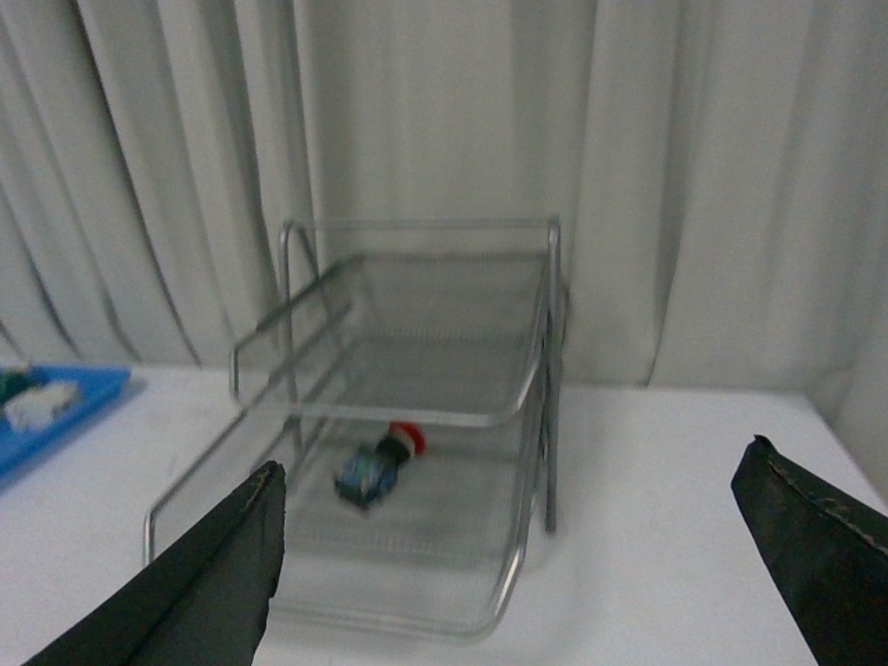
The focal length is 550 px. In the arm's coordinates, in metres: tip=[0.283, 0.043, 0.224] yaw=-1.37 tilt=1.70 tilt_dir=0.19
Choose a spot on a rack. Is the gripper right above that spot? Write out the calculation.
Rack: pixel (514, 555)
Going straight down, the gripper lands: below the picture
Offset right in the picture ~ 0.024 m
Offset up in the picture ~ 0.178 m
Picture right, in the arm's axes = (cos(yaw), sin(yaw)) = (cos(-1.37), sin(-1.37)) = (0.199, -0.980)
Picture up, in the arm's axes = (-sin(yaw), cos(yaw)) = (0.980, 0.199)
Move = offset right * picture right + offset up * picture up = 0.024 * (0.199, -0.980) + 0.178 * (0.980, 0.199) = (0.179, 0.012) m
New position = tip + move = (0.283, 0.043) + (0.179, 0.012) = (0.462, 0.055) m
Distance to move = sqrt(0.179**2 + 0.012**2) = 0.179 m
Lined up (within 0.02 m)? 0.179 >= 0.02, so no
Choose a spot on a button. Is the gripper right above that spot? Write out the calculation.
Button: pixel (407, 437)
Going straight down, the gripper lands: below the picture
Offset right in the picture ~ -0.050 m
Offset up in the picture ~ 0.314 m
Picture right, in the arm's axes = (cos(yaw), sin(yaw)) = (cos(-1.37), sin(-1.37)) = (0.199, -0.980)
Picture up, in the arm's axes = (-sin(yaw), cos(yaw)) = (0.980, 0.199)
Move = offset right * picture right + offset up * picture up = -0.050 * (0.199, -0.980) + 0.314 * (0.980, 0.199) = (0.298, 0.111) m
New position = tip + move = (0.283, 0.043) + (0.298, 0.111) = (0.581, 0.154) m
Distance to move = sqrt(0.298**2 + 0.111**2) = 0.318 m
Lined up (within 0.02 m)? 0.318 >= 0.02, so no
